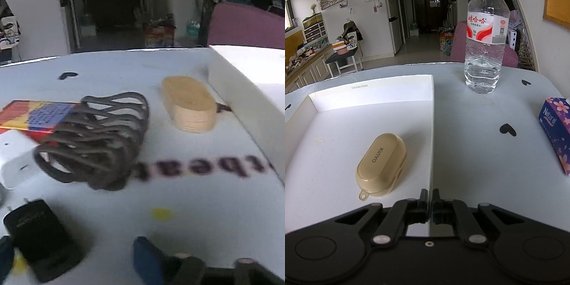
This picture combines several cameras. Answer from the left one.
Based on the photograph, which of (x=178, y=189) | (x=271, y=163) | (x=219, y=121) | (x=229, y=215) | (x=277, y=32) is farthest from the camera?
(x=277, y=32)

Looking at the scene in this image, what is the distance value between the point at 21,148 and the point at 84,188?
0.057m

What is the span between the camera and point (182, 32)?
2.658 metres

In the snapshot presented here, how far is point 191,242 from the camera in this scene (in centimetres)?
17.1

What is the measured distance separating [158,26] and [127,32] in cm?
139.8

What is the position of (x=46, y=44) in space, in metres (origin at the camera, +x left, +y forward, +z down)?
(0.852, 2.546, -0.944)

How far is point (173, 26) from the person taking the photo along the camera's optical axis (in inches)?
106.95

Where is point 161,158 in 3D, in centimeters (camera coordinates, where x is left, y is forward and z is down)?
(-1.6, 24.4, 1.3)

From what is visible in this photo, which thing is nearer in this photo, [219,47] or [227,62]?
[227,62]

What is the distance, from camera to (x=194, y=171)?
0.229m

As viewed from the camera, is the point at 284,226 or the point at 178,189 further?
the point at 178,189

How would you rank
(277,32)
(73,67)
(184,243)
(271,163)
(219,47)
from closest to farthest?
(184,243) → (271,163) → (219,47) → (73,67) → (277,32)

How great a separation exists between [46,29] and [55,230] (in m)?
2.696

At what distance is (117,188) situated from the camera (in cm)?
21.1

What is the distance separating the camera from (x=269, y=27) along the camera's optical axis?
888 millimetres

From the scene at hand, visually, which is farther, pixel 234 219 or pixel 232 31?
pixel 232 31

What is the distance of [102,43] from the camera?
3.533 meters

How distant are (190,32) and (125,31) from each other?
185.8 cm

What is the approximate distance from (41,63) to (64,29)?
2302 millimetres

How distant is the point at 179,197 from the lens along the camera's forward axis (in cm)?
20.4

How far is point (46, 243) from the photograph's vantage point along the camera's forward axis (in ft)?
0.465

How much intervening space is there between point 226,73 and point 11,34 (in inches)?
73.94

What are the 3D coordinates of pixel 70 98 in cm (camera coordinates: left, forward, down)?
(8.5, 34.6, -5.4)
